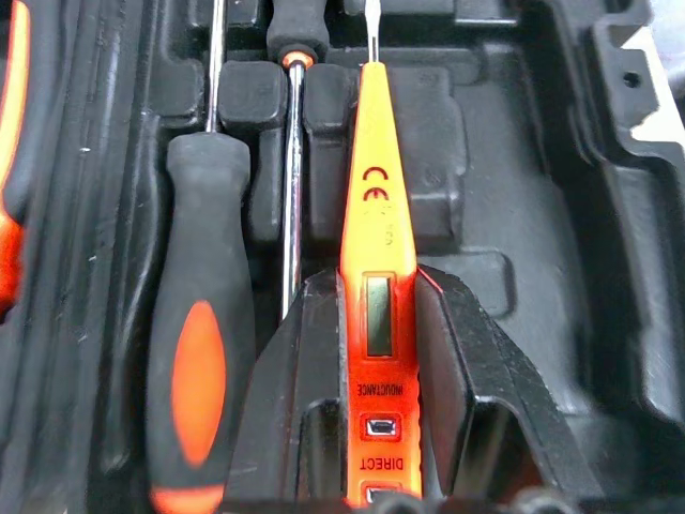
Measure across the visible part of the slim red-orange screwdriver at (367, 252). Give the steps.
True size ≈ 1.6 cm
Edges: (340, 253), (415, 251)
Apparent size = √((415 − 340)² + (253 − 251)²) = 75 px
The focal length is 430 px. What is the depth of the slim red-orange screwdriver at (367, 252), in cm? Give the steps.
Distance from the camera = focal length × true size ÷ apparent size = 430 × 1.6 ÷ 75 = 9.2 cm
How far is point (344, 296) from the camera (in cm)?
8.4
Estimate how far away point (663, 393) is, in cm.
9.4
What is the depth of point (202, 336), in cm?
9.2
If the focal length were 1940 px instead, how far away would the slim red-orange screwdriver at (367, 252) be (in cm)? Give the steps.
Distance from the camera = focal length × true size ÷ apparent size = 1940 × 1.6 ÷ 75 = 41.4 cm
